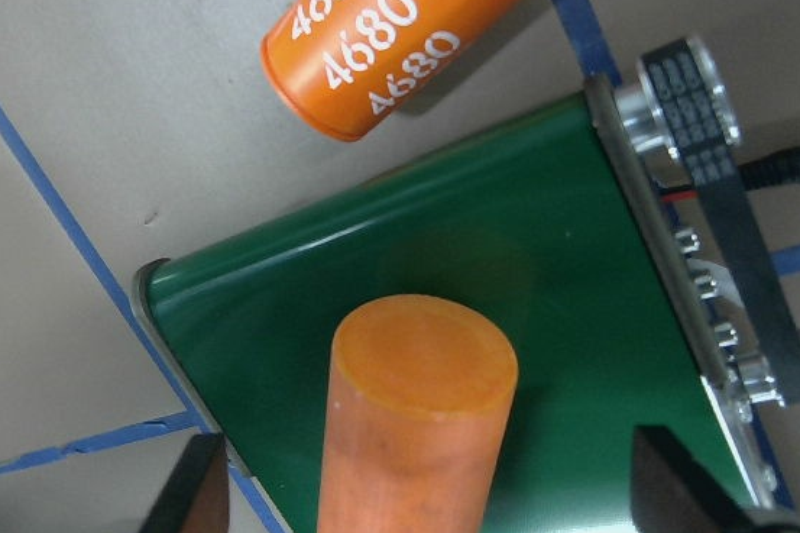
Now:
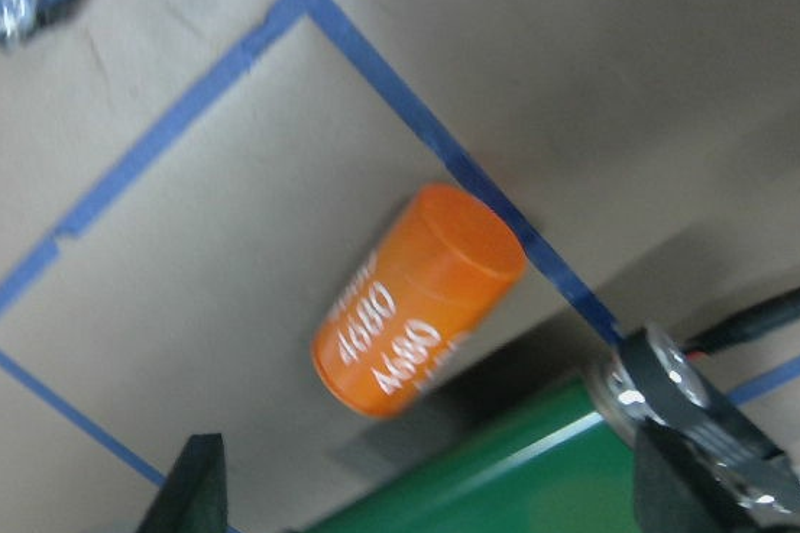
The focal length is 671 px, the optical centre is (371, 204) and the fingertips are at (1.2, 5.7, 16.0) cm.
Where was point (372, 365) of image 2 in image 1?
[325, 46]
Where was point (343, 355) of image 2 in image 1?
[295, 31]
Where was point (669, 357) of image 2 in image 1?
[714, 71]
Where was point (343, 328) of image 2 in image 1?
[305, 0]
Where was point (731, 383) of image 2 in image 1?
[771, 239]
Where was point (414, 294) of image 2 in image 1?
out of view
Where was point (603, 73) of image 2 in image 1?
out of view
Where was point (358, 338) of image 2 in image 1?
[318, 6]
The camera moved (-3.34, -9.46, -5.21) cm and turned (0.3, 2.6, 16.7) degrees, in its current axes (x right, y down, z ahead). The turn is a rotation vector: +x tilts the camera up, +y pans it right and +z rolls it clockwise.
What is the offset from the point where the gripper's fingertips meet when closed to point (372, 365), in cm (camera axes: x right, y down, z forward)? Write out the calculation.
In image 1: (325, 46)
Lens distortion: small
Corrected for the turn = (325, 46) rotated by (-0.3, -2.6, -16.7) degrees = (252, 73)
Shift in y = 73 - 365 = -292 px
Pixels from centre = 73 - 204 = -131 px
Depth = (focal length * move down - pixels from centre * move ahead) / shift = (671 * (-9.46) - (-131) * (-5.21)) / (-292) = (-6347.66 - 682.51) / (-292) = -7030.17 / (-292) = 24.1 cm
Right of the camera = (x - centre x) * depth / focal length = (372 - 371) * 24.1 / 671 = 0.0 cm
Down from the camera = (y - centre y) * depth / focal length = (365 - 204) * 24.1 / 671 = 5.8 cm
From the fingertips = (right, down, depth) - fingertips = (0.0, 5.8, 24.1) - (1.2, 5.7, 16.0) = (-1.2, 0.1, 8.1) cm
Between the fingers? no
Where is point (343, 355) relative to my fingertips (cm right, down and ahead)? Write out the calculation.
In image 1: (295, 31)
Lens distortion: small
Corrected for the turn = (295, 31) rotated by (-0.3, -2.6, -16.7) degrees = (218, 67)
Shift in y = 67 - 355 = -288 px
Pixels from centre = 67 - 204 = -137 px
Depth = (focal length * move down - pixels from centre * move ahead) / shift = (671 * (-9.46) - (-137) * (-5.21)) / (-288) = (-6347.66 - 713.77) / (-288) = -7061.43 / (-288) = 24.5 cm
Right of the camera = (x - centre x) * depth / focal length = (343 - 371) * 24.5 / 671 = -1.0 cm
Down from the camera = (y - centre y) * depth / focal length = (355 - 204) * 24.5 / 671 = 5.5 cm
From the fingertips = (right, down, depth) - fingertips = (-1.0, 5.5, 24.5) - (1.2, 5.7, 16.0) = (-2.2, -0.2, 8.5) cm
Between the fingers? no
